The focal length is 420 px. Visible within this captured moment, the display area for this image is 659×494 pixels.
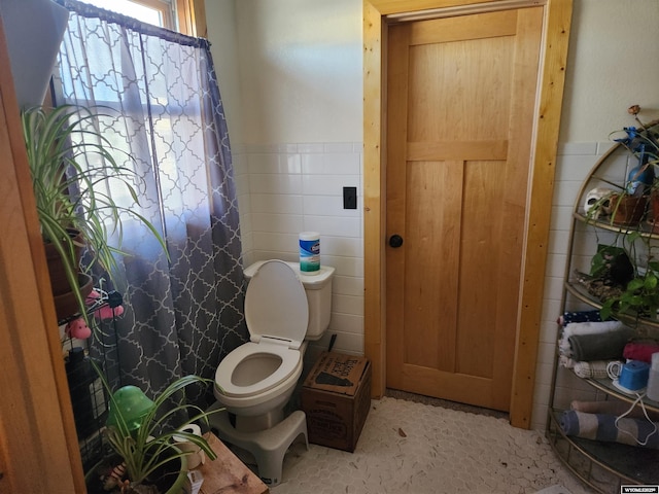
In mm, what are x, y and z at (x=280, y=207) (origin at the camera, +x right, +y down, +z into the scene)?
(-277, -225, 2377)

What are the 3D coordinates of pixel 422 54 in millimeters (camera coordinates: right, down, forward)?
(449, -930, 2020)

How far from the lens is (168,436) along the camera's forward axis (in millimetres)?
1212

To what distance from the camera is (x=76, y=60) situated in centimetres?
140

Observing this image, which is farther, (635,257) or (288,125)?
(288,125)

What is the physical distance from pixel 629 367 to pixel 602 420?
0.36 metres

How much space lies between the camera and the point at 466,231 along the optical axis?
2145 millimetres

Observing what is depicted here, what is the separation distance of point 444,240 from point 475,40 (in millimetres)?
952

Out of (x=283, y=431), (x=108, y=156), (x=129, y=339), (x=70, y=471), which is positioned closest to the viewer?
(x=70, y=471)

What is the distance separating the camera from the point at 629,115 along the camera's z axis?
1.69m

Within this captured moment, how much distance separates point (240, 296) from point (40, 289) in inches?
63.8

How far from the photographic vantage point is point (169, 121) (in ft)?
5.89

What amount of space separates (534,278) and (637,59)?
0.97 m

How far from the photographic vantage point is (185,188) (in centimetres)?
189

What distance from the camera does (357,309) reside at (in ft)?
7.64

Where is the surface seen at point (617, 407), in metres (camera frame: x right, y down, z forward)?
(1.31, 0.73, 1.91)

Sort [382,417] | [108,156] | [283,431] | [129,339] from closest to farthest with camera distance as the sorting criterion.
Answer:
[108,156] → [129,339] → [283,431] → [382,417]

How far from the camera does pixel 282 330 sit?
2189 millimetres

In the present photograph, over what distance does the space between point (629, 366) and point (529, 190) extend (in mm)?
820

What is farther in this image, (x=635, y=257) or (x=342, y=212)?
(x=342, y=212)

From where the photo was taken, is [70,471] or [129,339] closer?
[70,471]

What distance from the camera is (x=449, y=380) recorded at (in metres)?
2.36

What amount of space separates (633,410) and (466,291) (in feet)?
2.86
